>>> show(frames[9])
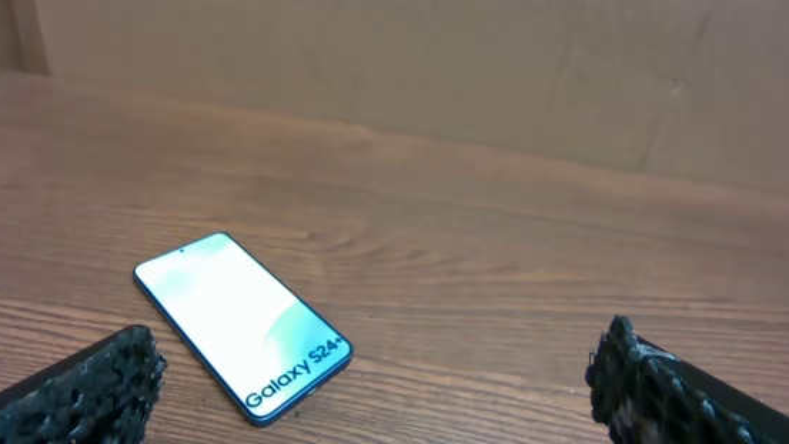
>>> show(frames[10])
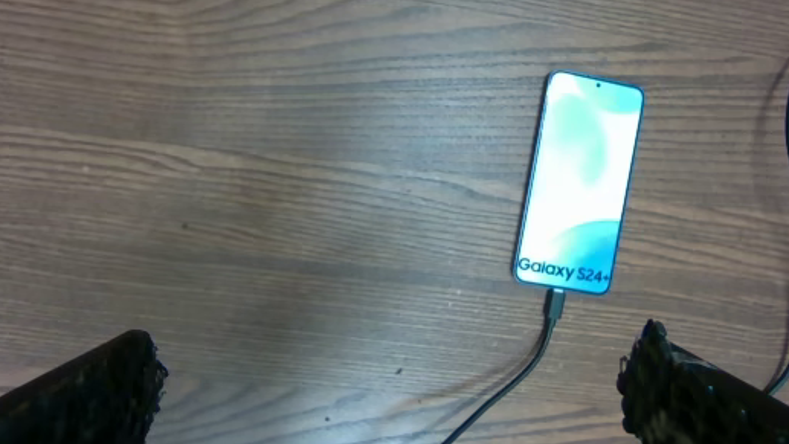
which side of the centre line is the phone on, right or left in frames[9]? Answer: Left.
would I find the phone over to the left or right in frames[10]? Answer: Right.
